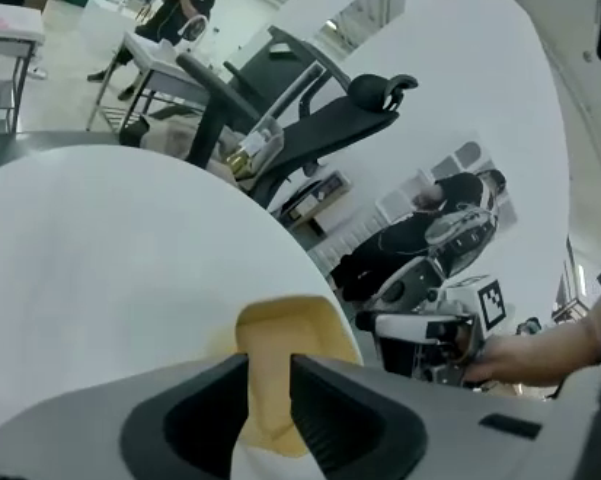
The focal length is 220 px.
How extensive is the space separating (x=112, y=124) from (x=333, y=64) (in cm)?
138.0

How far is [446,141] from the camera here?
1.925 meters

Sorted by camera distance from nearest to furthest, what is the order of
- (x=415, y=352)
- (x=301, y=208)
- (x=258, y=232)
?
(x=415, y=352)
(x=258, y=232)
(x=301, y=208)

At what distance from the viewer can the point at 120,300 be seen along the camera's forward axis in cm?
12.6

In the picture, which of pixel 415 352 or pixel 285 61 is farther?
pixel 285 61

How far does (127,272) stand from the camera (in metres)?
0.143

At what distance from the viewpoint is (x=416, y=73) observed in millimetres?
1814

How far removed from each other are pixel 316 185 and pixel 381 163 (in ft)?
2.893

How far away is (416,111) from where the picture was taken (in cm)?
192.5

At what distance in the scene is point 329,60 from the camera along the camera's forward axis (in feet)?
2.963

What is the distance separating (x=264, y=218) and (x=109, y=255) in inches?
9.94

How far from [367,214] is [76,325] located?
1967 millimetres

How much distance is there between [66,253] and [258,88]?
44.89 inches

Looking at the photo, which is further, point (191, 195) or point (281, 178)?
point (281, 178)

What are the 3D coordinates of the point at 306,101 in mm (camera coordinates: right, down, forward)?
(40, -645, 937)

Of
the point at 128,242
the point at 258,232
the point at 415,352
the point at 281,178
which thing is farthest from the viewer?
the point at 281,178

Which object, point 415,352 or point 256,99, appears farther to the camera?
point 256,99

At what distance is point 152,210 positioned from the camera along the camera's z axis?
7.79 inches

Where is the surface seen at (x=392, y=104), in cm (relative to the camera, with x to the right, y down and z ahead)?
(33.6, -48.6, 70.8)

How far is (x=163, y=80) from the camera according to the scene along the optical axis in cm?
94.6

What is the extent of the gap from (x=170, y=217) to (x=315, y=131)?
2.086 ft

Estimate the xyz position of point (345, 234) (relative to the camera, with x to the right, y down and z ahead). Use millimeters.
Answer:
(389, -45, 1892)

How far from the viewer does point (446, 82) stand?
5.755ft
